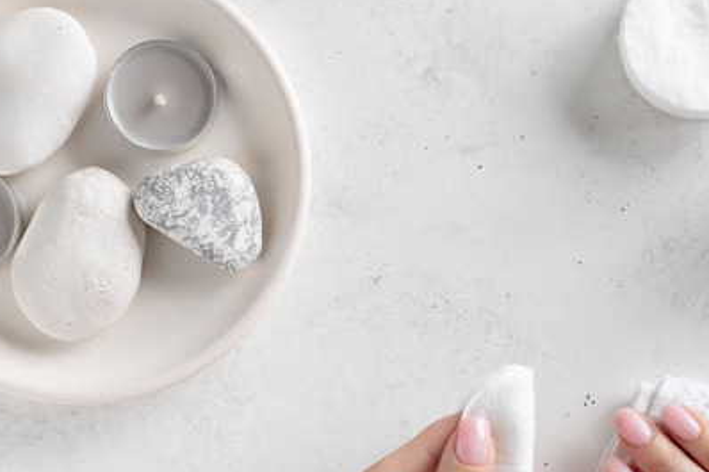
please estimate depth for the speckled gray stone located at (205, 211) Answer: 447 millimeters or so.
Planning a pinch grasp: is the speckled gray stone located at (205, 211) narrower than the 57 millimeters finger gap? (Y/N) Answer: Y
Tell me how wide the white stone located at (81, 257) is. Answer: My estimate is 41 millimeters.
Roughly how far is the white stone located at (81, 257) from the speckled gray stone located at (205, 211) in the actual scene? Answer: roughly 44 millimeters
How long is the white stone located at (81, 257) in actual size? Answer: I'd say 57 millimeters.
